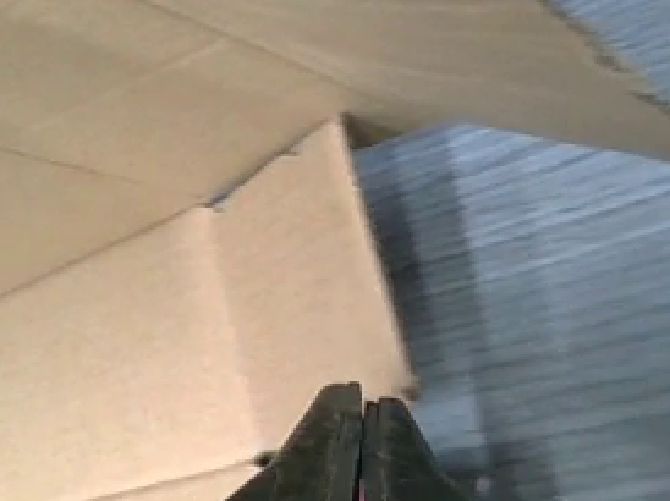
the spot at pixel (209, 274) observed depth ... 22.0 centimeters
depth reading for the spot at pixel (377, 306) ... 18.0 centimeters
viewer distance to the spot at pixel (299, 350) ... 19.7 centimeters
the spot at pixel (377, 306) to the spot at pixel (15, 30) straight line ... 8.0 centimeters
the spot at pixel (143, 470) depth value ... 22.8 centimeters
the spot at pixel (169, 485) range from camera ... 22.4 centimeters
